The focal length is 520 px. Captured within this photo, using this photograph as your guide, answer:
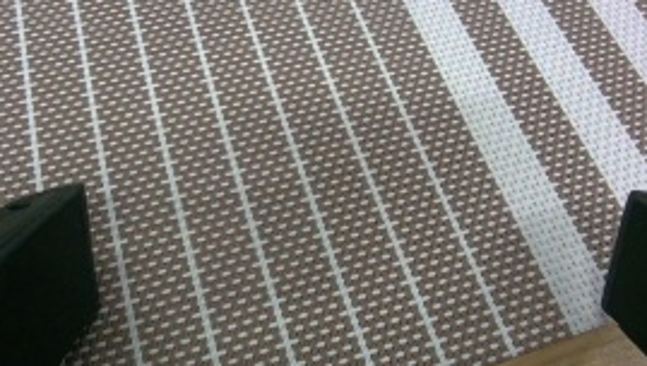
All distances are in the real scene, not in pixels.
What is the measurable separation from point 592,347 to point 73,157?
0.106 metres

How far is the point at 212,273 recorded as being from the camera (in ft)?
0.316

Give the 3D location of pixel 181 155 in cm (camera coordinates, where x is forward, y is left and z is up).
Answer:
(10.6, 2.9, 0.6)

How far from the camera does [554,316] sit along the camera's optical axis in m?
0.098

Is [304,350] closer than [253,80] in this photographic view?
Yes

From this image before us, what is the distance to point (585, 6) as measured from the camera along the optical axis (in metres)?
0.133

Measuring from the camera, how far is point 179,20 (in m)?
0.121

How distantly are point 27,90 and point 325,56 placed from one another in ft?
0.216

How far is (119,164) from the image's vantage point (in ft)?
0.342

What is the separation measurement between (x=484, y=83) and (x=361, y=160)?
35 mm

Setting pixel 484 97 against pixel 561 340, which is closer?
pixel 561 340

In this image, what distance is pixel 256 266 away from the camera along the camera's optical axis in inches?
3.84

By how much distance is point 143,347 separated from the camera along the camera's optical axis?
90mm

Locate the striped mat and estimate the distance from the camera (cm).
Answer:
(272, 140), 10.9 cm

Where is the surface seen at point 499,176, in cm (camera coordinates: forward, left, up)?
(11.0, -3.6, 0.1)

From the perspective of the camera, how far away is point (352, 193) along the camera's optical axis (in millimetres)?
106

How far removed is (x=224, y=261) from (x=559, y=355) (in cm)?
6.3
